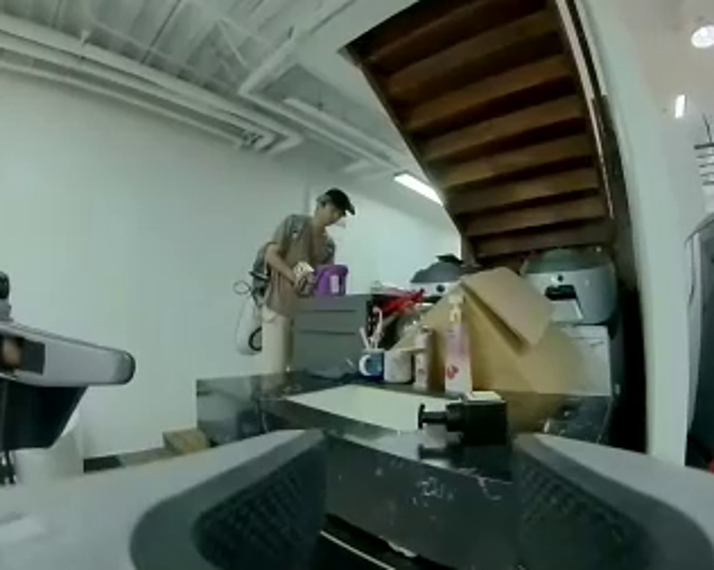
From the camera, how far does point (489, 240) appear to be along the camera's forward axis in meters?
2.844

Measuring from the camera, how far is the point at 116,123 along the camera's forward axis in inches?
85.84

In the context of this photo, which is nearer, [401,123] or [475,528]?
[475,528]

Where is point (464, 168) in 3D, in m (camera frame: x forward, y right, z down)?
(2.368, 0.783, -0.874)

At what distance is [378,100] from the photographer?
214.7cm

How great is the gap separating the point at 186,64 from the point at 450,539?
9.899 feet

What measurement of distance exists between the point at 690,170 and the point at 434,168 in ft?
5.756

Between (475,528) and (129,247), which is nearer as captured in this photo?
(475,528)

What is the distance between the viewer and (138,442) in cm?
217.7

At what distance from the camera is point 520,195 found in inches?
89.53

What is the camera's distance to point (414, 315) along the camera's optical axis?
52.32 inches

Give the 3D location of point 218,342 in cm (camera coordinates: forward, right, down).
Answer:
(267.4, -110.6, 45.5)

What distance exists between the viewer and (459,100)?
1940 millimetres

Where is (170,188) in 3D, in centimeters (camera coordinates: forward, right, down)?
(248.3, -144.8, -71.7)

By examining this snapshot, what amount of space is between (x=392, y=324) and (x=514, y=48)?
1.654 m

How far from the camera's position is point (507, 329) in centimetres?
84.7

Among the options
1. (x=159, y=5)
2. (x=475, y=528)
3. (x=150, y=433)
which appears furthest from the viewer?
(x=150, y=433)

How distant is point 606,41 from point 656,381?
3.626 ft

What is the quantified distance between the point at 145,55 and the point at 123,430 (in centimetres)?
262.1

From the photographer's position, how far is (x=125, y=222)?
226.0cm

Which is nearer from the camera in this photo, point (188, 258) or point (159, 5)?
point (159, 5)

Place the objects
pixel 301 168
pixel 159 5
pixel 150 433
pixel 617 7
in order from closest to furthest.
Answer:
pixel 617 7
pixel 159 5
pixel 150 433
pixel 301 168

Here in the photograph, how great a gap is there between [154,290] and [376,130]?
87.98 inches
